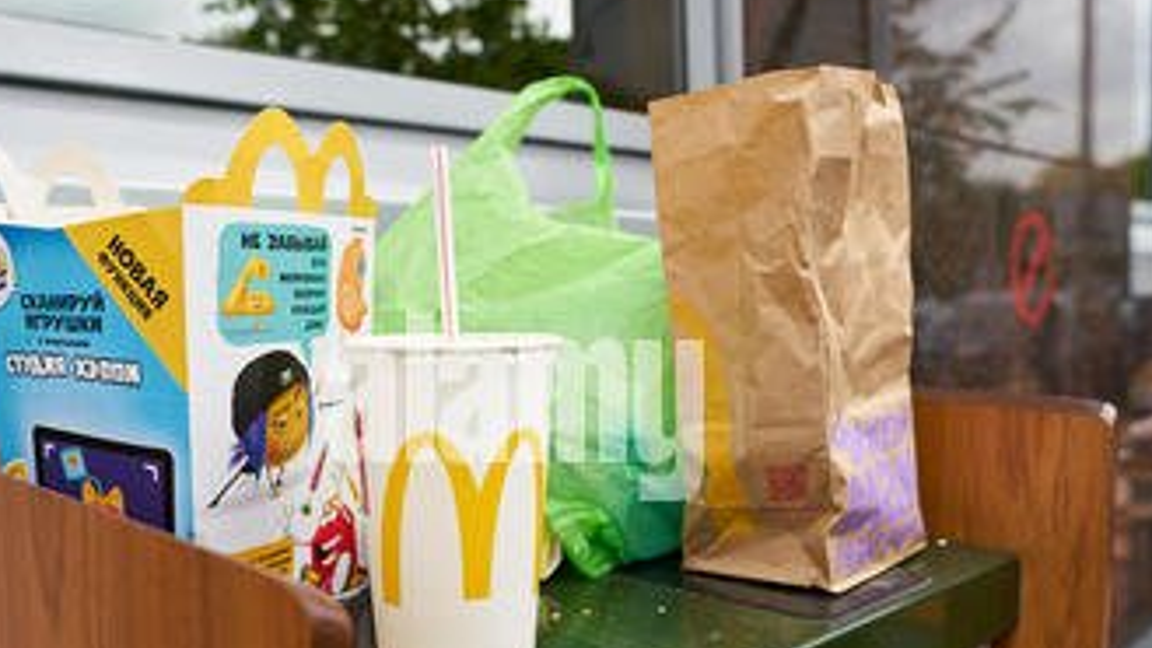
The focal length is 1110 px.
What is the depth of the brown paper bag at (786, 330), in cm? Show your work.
Edge pixels: (776, 72), (819, 591)
Physical span ≈ 38.0 cm
Span in pixels = sqrt((819 - 776)^2 + (591 - 72)^2) = 521 px
Distance from the camera = focal length * physical span / span in pixels = 1110 * 38.0 / 521 = 81.0 cm
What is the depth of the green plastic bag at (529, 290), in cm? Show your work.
Edge pixels: (490, 123), (667, 555)
Physical span ≈ 36.5 cm
Span in pixels = sqrt((667 - 490)^2 + (555 - 123)^2) = 467 px
Distance from the camera = focal length * physical span / span in pixels = 1110 * 36.5 / 467 = 86.8 cm
